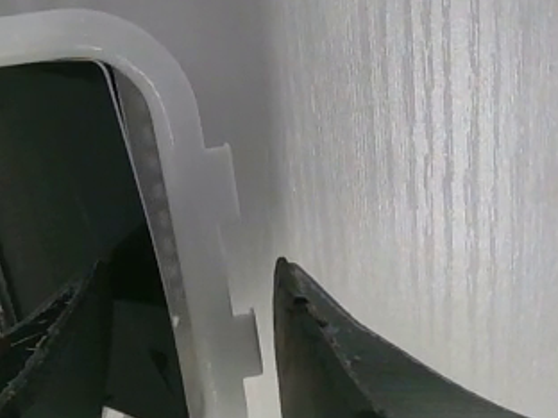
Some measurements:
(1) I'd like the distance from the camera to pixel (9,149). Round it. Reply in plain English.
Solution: The estimated depth of pixel (9,149) from the camera is 16 centimeters.
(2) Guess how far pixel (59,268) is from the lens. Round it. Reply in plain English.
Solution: From where the picture was taken, pixel (59,268) is about 16 centimeters away.
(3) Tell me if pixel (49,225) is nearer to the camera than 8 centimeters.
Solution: No
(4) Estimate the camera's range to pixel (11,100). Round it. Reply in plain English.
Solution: Relative to the camera, pixel (11,100) sits at a depth of 15 centimeters.
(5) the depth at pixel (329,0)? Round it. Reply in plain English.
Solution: Along the camera's viewing axis, pixel (329,0) is 16 centimeters out.
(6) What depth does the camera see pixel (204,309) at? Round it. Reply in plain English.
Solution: Pixel (204,309) is at a depth of 14 centimeters.
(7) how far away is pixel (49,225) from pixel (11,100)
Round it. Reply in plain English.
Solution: Pixel (11,100) and pixel (49,225) are 3 centimeters apart.
